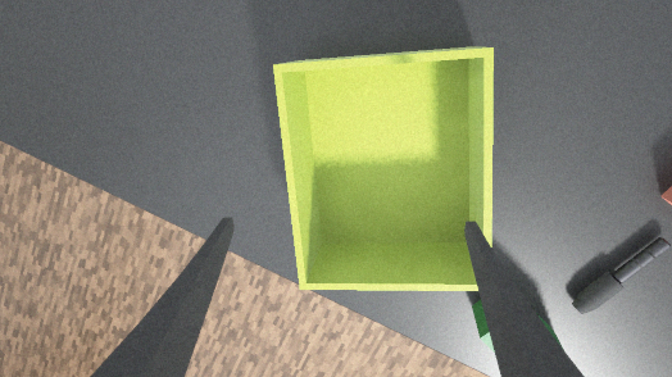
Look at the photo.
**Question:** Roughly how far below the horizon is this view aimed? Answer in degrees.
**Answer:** about 68 degrees

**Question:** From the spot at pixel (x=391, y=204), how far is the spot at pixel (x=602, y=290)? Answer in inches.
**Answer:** about 4.5 inches

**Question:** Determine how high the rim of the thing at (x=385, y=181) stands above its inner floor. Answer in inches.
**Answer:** about 1.6 inches

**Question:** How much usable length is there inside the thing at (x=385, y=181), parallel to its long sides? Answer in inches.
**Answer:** about 3.8 inches

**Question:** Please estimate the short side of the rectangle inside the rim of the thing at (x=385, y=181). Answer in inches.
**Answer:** about 3.1 inches

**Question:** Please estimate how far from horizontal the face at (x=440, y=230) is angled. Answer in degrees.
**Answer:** about 0 degrees

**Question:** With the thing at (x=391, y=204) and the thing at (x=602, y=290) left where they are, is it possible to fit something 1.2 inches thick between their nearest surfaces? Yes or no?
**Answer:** yes

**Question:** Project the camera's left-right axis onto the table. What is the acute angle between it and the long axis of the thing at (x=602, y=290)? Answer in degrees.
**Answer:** about 50 degrees

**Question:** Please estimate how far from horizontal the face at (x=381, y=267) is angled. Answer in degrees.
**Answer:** about 90 degrees

